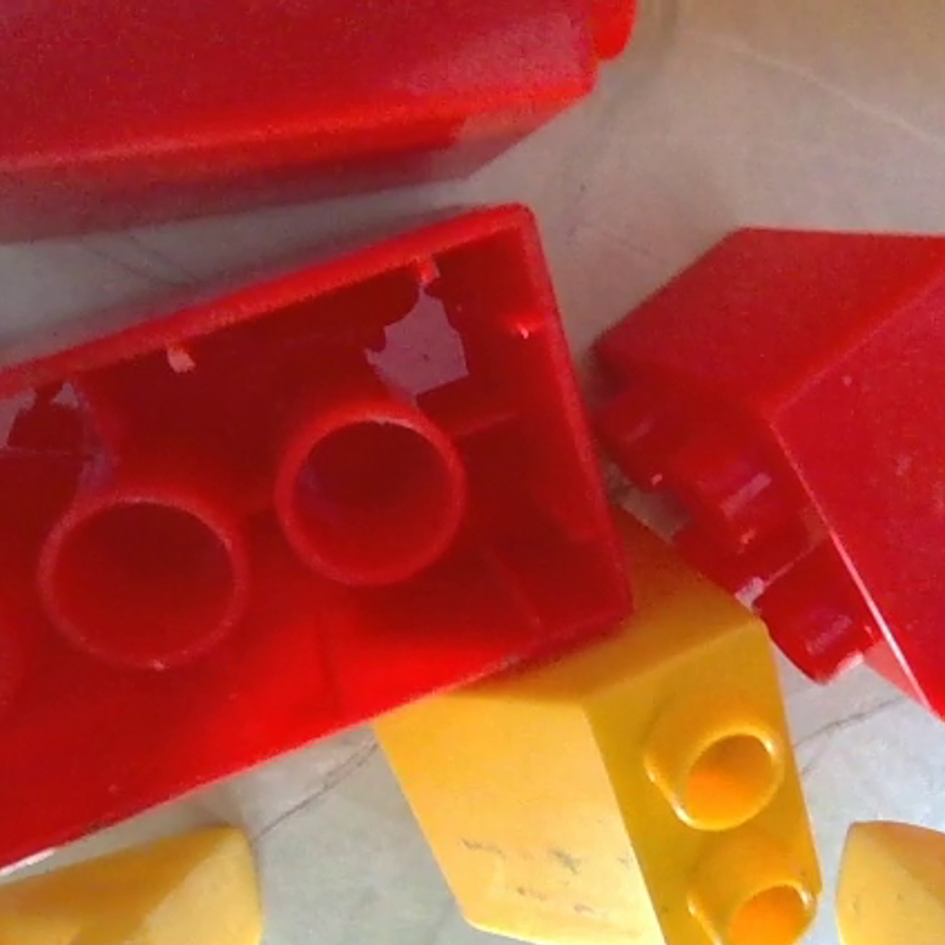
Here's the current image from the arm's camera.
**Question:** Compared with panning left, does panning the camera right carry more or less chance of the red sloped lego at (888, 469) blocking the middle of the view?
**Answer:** More.

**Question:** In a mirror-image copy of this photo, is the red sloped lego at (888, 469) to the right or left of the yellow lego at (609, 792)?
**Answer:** Left.

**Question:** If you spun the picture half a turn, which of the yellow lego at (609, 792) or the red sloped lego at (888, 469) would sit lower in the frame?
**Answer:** The red sloped lego.

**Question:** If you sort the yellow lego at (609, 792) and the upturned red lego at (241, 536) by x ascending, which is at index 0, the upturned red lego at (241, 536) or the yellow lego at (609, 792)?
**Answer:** The upturned red lego.

